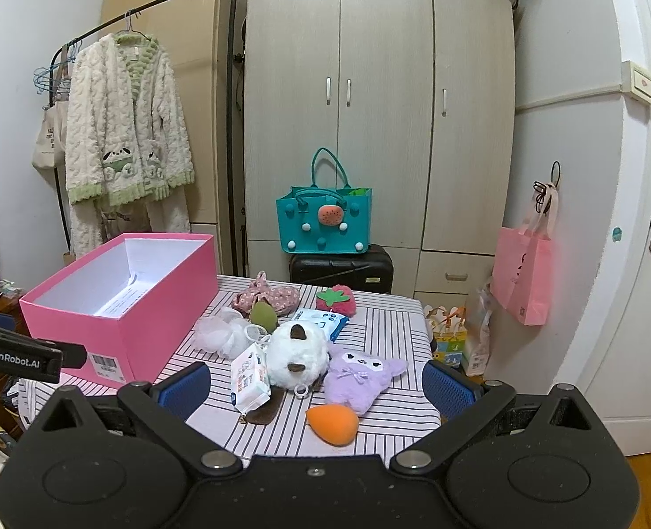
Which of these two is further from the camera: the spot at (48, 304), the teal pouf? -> not in frame
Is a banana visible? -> no
What's the distance to the spot at (89, 412) from the camera position in mm? -> 61
Quick one: how much further out is the spot at (528, 190) than the pink bag near (524, 276) in mm? -> 134
I need to know which of the fleece robe and the spot at (329, 105) is farther from the camera. -> spot at (329, 105)
